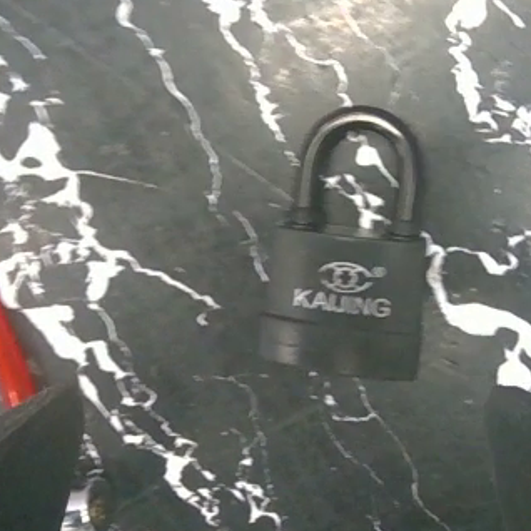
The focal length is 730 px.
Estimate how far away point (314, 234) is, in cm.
23.7
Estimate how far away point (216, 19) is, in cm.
24.6
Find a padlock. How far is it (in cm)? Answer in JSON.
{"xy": [343, 309], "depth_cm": 24.0}
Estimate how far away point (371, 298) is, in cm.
23.8
